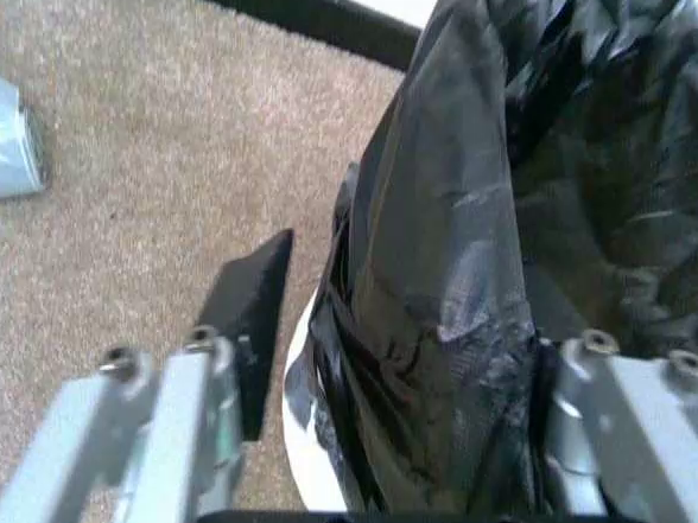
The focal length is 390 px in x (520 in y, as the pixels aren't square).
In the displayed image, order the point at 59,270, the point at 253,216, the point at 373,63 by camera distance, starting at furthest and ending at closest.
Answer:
1. the point at 373,63
2. the point at 253,216
3. the point at 59,270

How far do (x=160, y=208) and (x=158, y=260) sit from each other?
3.7 centimetres

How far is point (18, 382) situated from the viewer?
267 mm

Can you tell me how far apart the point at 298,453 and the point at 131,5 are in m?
0.36

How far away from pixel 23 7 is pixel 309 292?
0.32 m

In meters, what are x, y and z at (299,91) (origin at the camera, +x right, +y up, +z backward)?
(-0.055, 0.143, -0.433)

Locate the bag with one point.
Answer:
(467, 244)

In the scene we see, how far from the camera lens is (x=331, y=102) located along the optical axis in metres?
0.45

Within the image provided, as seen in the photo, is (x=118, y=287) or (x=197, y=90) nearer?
(x=118, y=287)

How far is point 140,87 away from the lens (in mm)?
361

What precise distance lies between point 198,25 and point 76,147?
15.7cm

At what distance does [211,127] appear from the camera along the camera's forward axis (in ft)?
1.25

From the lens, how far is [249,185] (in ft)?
1.25

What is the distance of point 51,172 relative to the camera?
312 millimetres

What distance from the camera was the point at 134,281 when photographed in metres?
0.32

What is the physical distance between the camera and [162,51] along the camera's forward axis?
1.245ft

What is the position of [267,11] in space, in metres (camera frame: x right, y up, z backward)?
(-0.091, 0.211, -0.432)

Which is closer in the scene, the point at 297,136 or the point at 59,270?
the point at 59,270
